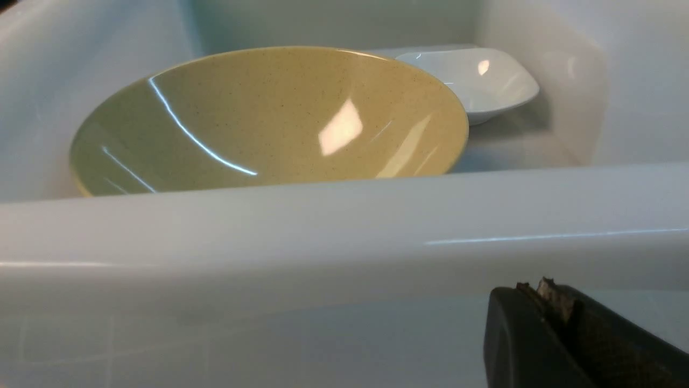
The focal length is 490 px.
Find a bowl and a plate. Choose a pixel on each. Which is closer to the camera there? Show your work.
Bowl: pixel (268, 124), depth ≈ 38.5 cm
Plate: pixel (473, 80), depth ≈ 49.9 cm
Comparison: 38.5 < 49.9
Closer to the camera: bowl
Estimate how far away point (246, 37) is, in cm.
60.0
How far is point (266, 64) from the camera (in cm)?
39.0
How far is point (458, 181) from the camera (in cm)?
14.4
